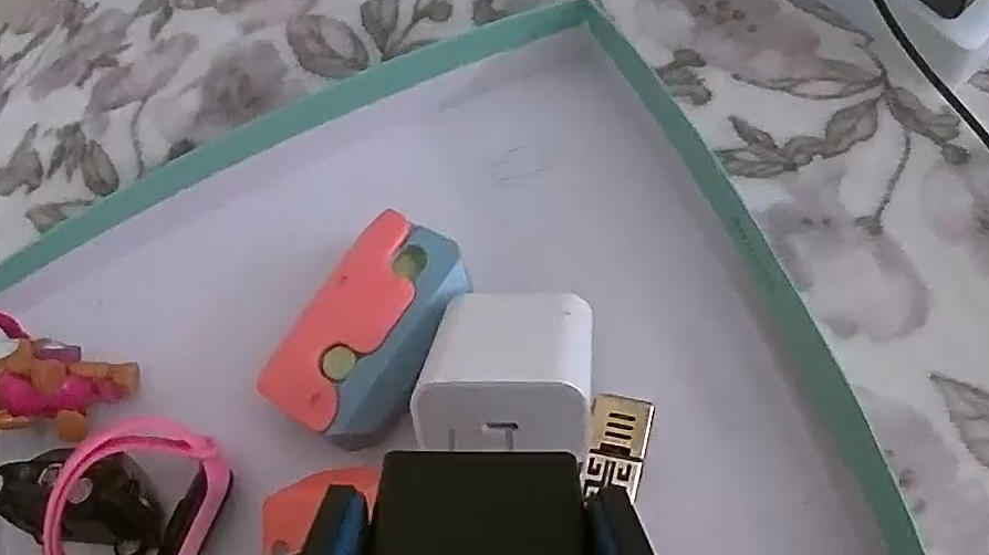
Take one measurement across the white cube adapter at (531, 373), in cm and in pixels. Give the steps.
Actual size ≈ 3.9 cm
Edges: (423, 368), (591, 377)
Apparent size = sqrt((591 - 423)^2 + (377 - 368)^2) = 168 px
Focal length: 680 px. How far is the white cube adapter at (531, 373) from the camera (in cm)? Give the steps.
Depth = focal length * actual size / apparent size = 680 * 3.9 / 168 = 15.8 cm
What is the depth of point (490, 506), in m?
0.108
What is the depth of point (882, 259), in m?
0.192
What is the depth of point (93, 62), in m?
0.320
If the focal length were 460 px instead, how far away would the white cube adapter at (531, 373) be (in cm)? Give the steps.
Depth = focal length * actual size / apparent size = 460 * 3.9 / 168 = 10.7 cm
